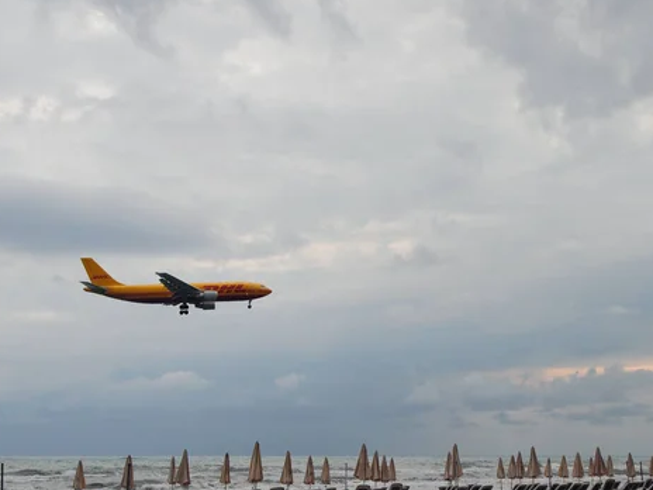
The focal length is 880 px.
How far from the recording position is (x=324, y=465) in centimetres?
3165

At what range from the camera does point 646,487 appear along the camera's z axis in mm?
35653

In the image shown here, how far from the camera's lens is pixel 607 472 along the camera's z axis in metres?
36.9

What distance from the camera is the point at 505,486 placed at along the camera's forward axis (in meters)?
55.6

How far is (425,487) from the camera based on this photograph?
52.5 m

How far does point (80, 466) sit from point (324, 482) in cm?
828

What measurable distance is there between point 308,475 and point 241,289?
22698 mm

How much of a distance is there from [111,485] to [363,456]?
114 ft

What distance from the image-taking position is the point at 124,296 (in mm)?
52622

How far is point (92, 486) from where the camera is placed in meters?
56.2

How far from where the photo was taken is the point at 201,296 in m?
50.7

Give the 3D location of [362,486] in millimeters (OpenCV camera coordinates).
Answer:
(1129, 7617, 27841)

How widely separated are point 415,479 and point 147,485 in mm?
20796

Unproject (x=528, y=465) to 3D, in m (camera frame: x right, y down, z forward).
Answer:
(8.06, 8.80, 35.38)

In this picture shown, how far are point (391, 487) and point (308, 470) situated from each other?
342cm

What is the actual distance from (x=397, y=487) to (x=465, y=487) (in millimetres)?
2899

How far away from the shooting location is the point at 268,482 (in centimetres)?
6683

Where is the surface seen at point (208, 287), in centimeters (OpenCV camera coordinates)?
(-689, 252, 5149)
